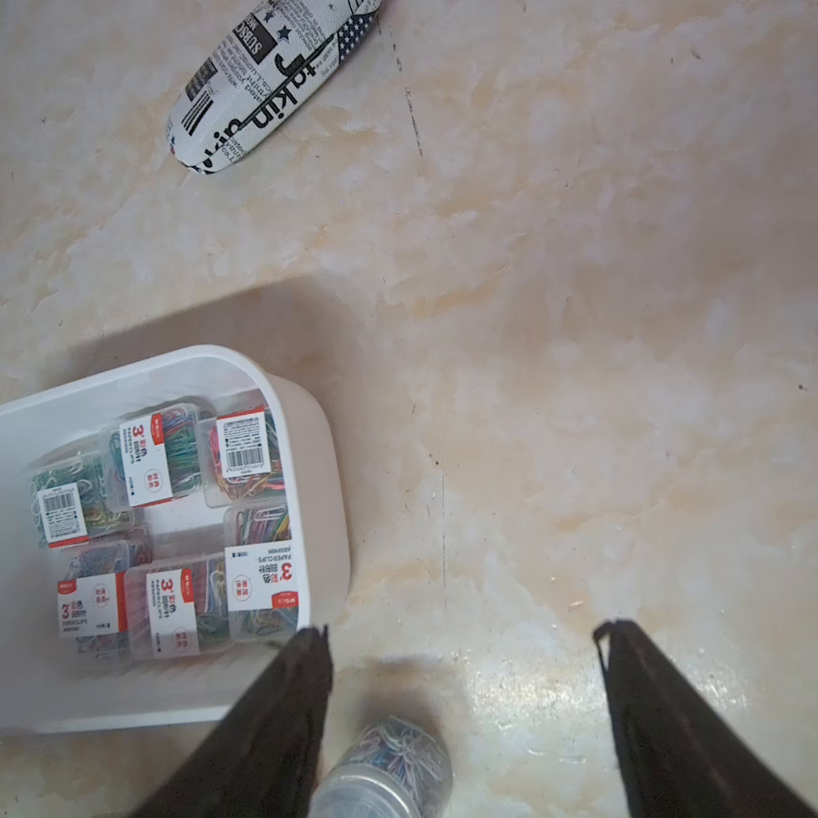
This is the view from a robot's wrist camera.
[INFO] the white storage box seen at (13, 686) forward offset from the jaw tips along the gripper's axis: 0.112m.
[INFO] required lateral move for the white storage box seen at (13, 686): Left.
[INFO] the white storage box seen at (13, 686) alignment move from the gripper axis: 0.273m left / 0.180m down.
